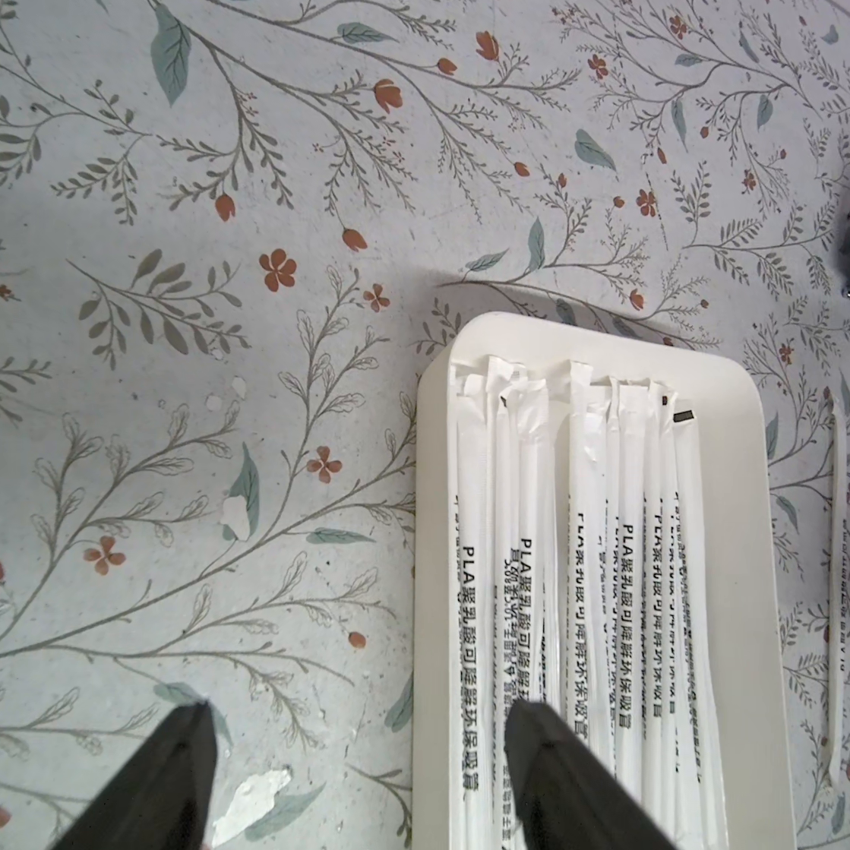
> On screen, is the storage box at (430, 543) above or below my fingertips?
above
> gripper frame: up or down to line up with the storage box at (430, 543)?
down
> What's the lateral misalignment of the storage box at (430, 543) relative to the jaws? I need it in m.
right 0.020 meters
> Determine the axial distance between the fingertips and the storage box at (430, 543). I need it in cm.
10.9 centimeters
